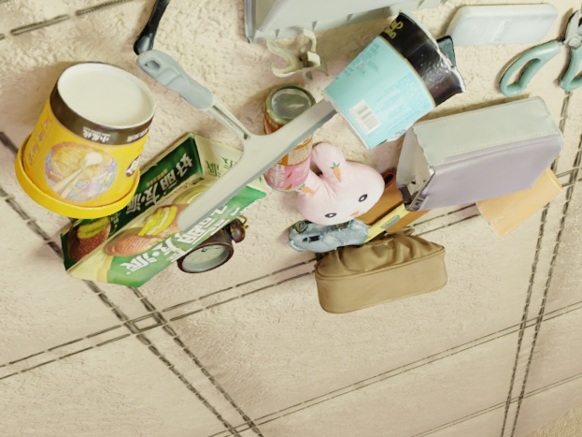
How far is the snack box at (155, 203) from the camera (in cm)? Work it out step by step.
Edges: (72, 276), (238, 150)
Actual size ≈ 25.2 cm
Apparent size = √((238 - 72)² + (276 - 150)²) = 208 px
Focal length ≈ 860 px
Distance = focal length × actual size / apparent size = 860 × 25.2 / 208 = 104.2 cm
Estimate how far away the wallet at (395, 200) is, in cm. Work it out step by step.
Edges: (357, 217), (427, 211)
Actual size ≈ 10.3 cm
Apparent size = √((427 - 357)² + (217 - 211)²) = 70 px
Distance = focal length × actual size / apparent size = 860 × 10.3 / 70 = 126.5 cm
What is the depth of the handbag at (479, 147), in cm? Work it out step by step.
Edges: (395, 174), (562, 136)
Actual size ≈ 22.9 cm
Apparent size = √((562 - 395)² + (174 - 136)²) = 171 px
Distance = focal length × actual size / apparent size = 860 × 22.9 / 171 = 115.2 cm
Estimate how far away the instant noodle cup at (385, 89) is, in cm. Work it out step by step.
Edges: (345, 119), (443, 41)
Actual size ≈ 13.0 cm
Apparent size = √((443 - 345)² + (119 - 41)²) = 125 px
Distance = focal length × actual size / apparent size = 860 × 13.0 / 125 = 89.4 cm
